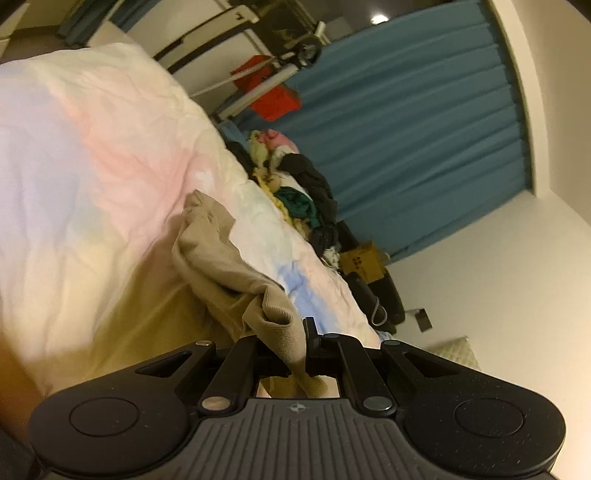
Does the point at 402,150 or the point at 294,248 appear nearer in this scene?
the point at 294,248

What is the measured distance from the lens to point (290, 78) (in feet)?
4.852

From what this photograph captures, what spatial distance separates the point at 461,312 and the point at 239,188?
1.794 meters

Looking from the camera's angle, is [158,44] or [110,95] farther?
[158,44]

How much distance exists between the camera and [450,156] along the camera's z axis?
5.581 feet

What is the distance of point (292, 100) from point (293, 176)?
419 mm

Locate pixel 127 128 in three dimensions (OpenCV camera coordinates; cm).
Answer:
(-27.3, -20.7, 33.8)

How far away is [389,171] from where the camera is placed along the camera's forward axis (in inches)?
70.22

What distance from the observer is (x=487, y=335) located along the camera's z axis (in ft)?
4.938

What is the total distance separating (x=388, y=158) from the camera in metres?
1.735

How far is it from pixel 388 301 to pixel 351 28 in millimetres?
2104

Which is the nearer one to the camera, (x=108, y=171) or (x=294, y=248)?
(x=108, y=171)

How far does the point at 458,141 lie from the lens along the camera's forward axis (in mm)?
1636

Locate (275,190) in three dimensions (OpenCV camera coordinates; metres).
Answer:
(-0.119, -0.350, 1.388)

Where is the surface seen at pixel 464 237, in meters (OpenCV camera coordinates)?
(1.401, -0.174, 1.996)

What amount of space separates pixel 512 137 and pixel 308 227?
1.895m

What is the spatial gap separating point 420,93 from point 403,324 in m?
1.692

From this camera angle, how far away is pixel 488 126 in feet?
5.063

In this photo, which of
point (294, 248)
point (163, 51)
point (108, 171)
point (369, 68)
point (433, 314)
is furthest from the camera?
point (433, 314)

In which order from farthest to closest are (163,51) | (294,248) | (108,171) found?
(163,51) > (294,248) > (108,171)

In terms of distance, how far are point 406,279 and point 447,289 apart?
0.366m

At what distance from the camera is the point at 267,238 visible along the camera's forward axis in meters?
0.720

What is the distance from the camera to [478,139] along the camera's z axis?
1610 mm
